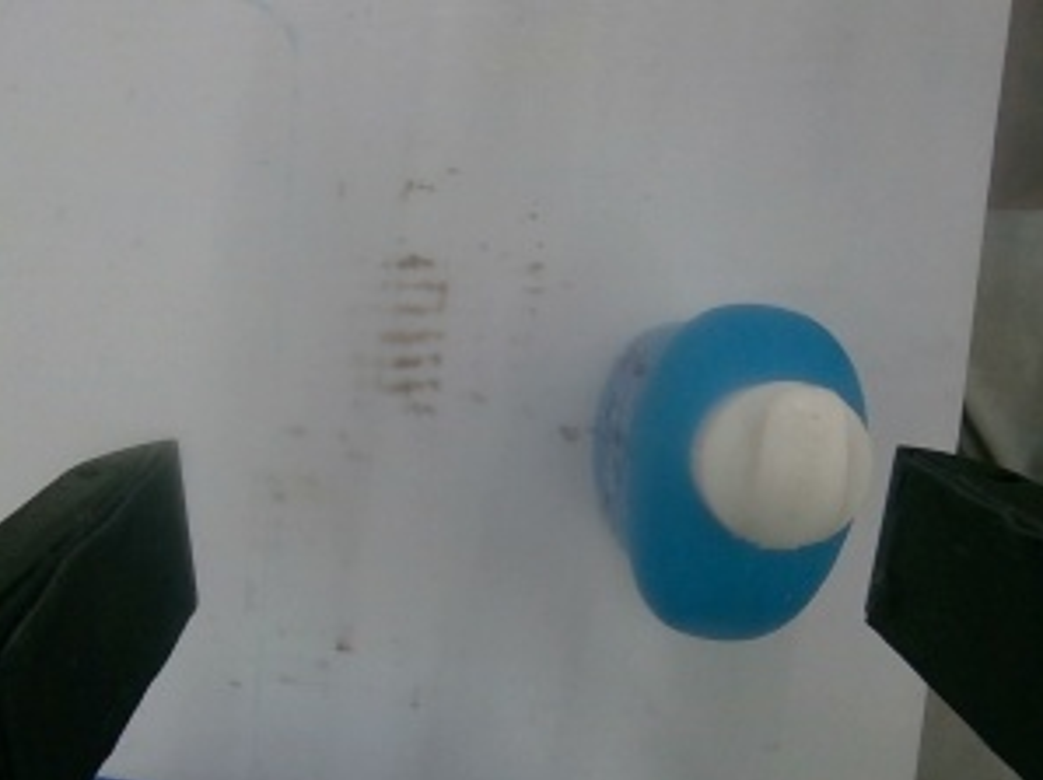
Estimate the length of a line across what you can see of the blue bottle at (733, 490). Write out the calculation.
Actual size ≈ 7.9 cm
Endpoints: (733, 306), (733, 638)
Apparent size = 638 - 306 = 332 px
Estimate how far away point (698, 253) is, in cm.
32.9
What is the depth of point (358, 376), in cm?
35.0
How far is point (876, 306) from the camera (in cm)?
32.0
